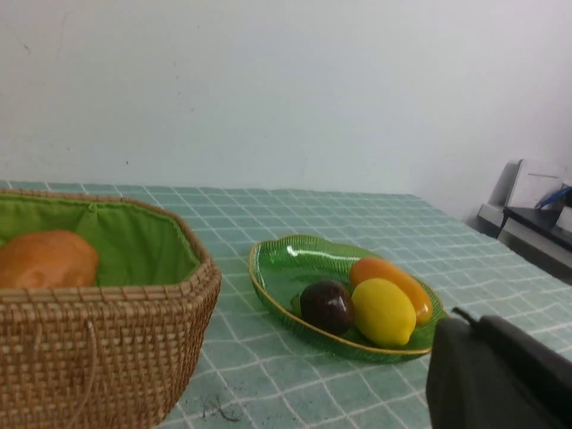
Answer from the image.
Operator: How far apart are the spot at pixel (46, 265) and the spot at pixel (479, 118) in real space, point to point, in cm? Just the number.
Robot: 104.4
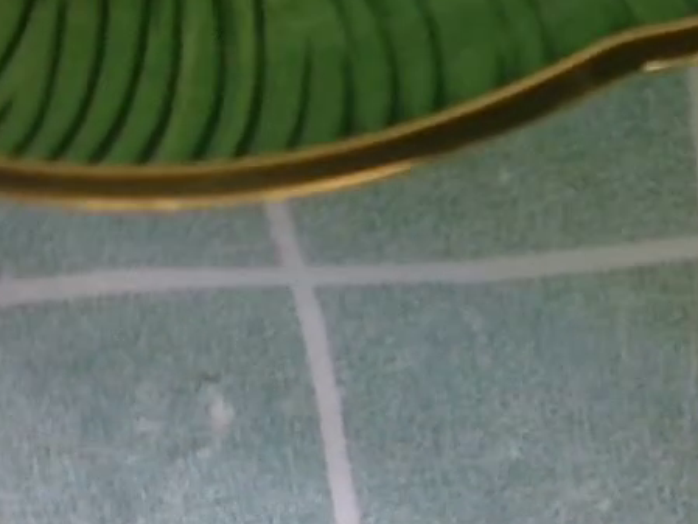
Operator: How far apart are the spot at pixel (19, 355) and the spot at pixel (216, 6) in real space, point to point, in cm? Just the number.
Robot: 5.6
